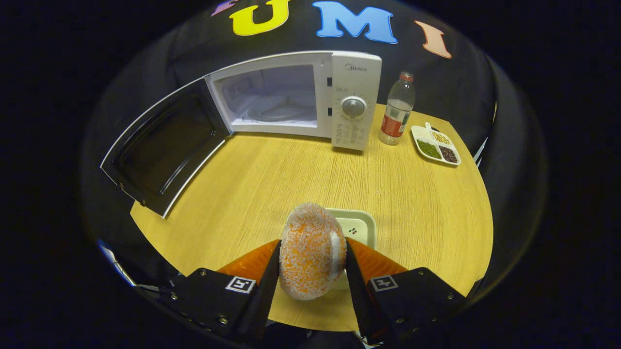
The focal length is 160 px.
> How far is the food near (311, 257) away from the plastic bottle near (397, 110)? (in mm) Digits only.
355
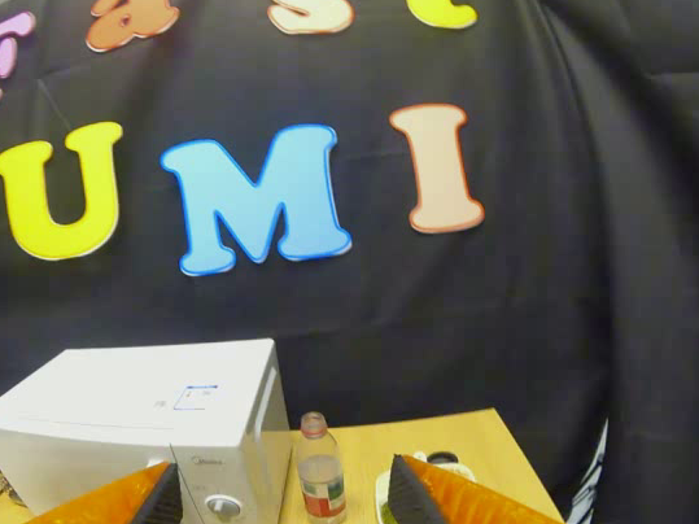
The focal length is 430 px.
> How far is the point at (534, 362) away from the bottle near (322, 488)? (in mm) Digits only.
566
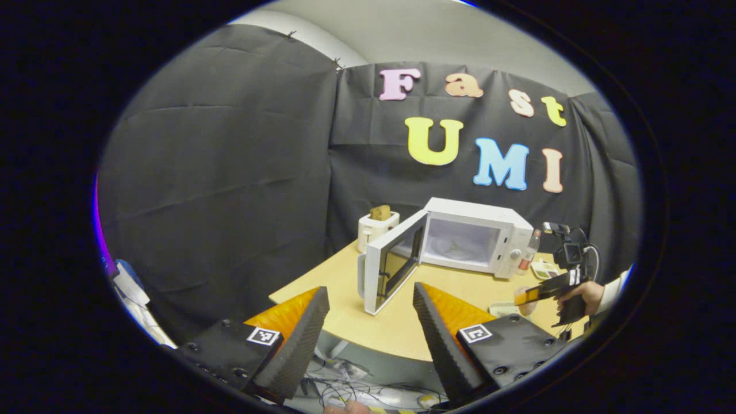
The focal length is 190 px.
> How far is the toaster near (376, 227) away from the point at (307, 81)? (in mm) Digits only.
1201
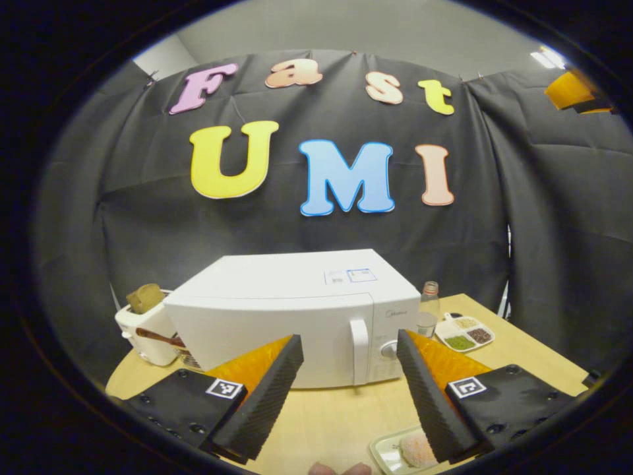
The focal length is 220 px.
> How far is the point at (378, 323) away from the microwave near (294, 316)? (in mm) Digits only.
131
